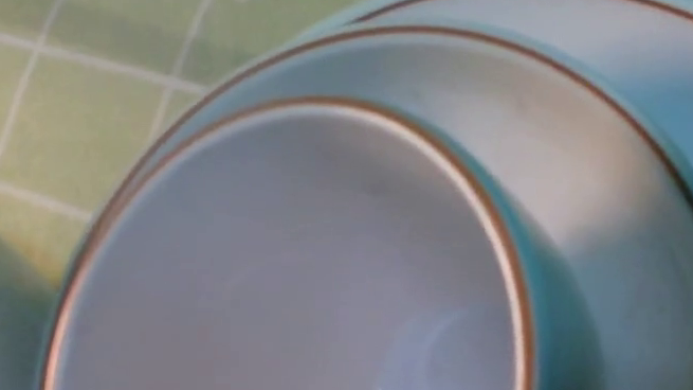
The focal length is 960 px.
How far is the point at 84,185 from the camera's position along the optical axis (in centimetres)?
26.3

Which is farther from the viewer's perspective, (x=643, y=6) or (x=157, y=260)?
(x=643, y=6)

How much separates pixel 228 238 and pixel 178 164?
1.4 centimetres

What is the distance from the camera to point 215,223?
15.0cm

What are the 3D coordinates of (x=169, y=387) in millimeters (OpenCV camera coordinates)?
(-27, 30, 156)

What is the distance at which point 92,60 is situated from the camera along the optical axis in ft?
0.897

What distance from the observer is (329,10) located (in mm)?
244

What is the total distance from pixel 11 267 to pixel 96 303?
0.070m

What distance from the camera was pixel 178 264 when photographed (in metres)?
0.153

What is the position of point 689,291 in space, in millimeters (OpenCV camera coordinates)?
(47, 13, 127)

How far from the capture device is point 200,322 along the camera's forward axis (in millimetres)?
155

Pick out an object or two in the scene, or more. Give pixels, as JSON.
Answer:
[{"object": "cup", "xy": [281, 301]}]

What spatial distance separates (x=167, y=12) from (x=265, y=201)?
0.438 ft

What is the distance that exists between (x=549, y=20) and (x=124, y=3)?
13.0cm

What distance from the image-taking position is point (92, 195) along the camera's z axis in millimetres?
261

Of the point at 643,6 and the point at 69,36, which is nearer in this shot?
the point at 643,6

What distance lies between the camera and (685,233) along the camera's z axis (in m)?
0.128
